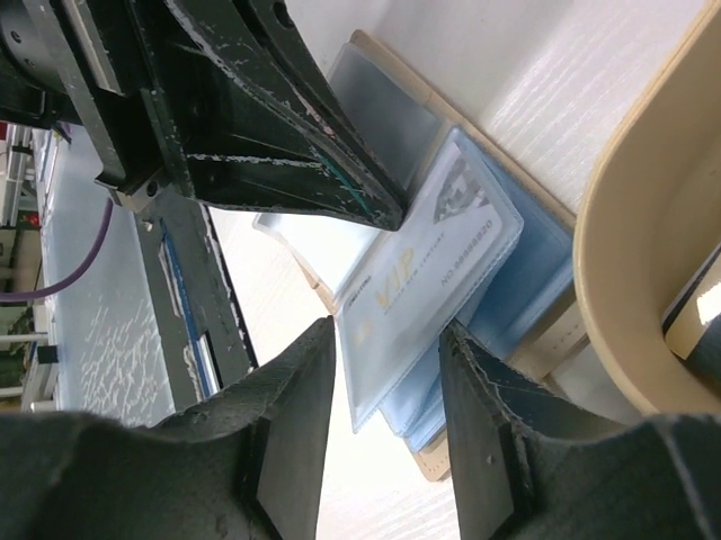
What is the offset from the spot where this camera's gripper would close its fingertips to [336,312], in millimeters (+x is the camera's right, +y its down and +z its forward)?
(-18, 1, 60)

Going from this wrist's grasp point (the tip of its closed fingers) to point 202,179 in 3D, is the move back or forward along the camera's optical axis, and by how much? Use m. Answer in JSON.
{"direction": "forward", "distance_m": 0.036}

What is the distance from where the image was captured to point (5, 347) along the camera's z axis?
4.273m

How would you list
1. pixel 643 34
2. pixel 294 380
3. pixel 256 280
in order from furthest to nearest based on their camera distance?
pixel 256 280 → pixel 643 34 → pixel 294 380

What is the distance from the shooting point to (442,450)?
16.8cm

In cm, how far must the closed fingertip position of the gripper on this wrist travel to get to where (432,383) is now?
3.1

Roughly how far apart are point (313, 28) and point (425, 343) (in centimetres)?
18.1

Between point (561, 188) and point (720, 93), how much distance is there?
0.053 metres

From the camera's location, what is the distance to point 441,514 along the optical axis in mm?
172

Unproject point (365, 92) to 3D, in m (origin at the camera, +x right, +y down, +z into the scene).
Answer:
(0.002, -0.076, 0.208)

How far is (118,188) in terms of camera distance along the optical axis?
173mm

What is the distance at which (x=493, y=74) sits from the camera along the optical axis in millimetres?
161

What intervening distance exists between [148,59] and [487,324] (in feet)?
0.421

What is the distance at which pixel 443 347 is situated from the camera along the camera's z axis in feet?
0.426

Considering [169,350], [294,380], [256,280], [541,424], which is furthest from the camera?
[169,350]

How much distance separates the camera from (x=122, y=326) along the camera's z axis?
0.482m

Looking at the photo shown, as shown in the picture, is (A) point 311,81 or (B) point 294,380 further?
(A) point 311,81

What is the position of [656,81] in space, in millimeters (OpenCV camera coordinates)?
(52, -33, 82)

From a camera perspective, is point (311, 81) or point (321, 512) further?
point (321, 512)

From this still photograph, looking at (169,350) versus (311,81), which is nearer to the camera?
(311,81)

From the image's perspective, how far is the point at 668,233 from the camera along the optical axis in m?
0.108

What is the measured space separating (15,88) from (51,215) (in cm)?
52.8

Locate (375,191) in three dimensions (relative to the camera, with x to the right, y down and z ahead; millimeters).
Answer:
(6, -27, 171)

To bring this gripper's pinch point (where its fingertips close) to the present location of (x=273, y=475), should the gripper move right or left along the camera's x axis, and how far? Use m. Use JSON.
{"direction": "left", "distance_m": 0.020}

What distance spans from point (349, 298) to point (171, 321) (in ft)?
0.742

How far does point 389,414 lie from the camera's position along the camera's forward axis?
0.585ft

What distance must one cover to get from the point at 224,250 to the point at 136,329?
178 mm
